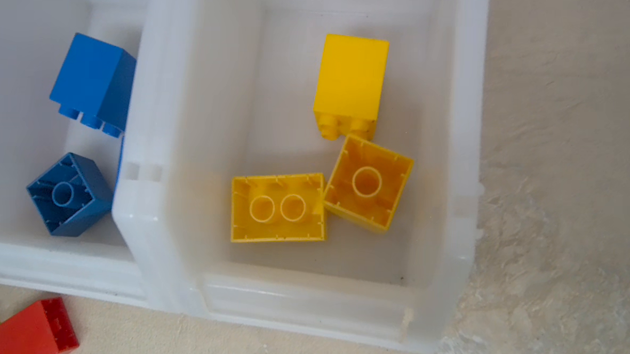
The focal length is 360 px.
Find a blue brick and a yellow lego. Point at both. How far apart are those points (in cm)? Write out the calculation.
Blue brick: at (90, 91), depth: about 19.6 cm
Yellow lego: at (353, 62), depth: about 17.8 cm
Difference in the image plane: about 14.1 cm
Depth difference = 19.6 - 17.8 = 1.8 cm
Straight-line distance = sqrt(difference in the image plane^2 + depth difference^2) = sqrt(14.1^2 + 1.8^2) = 14.2 cm
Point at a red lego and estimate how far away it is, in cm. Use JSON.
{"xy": [33, 337], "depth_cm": 20.4}
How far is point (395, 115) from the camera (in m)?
0.204
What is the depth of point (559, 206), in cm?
18.9
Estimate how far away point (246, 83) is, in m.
0.200
